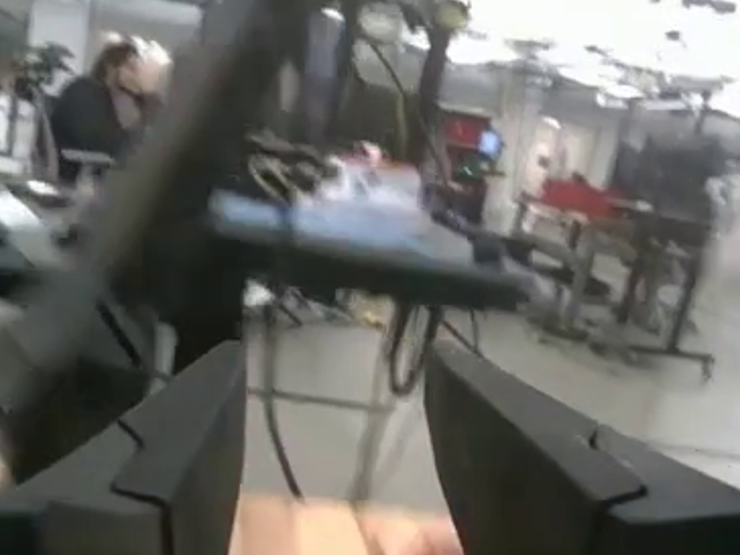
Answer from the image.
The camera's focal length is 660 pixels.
Work out how far the surface at <533, 133> is from the camera's viewpoint. Report lengths in metres.
4.14 m
I'm wondering how far the surface at <507, 110> is from the surface at <653, 64>. Report lengths in metres.
0.85 m
Between the surface at <635, 301> and the surface at <155, 454>, which is nearer the lens?
the surface at <155, 454>
Report the depth value at the surface at <578, 269>. Report lengths in metres.
4.40 m
What's the camera depth reading for the surface at <7, 27> (metres)?
3.86 m
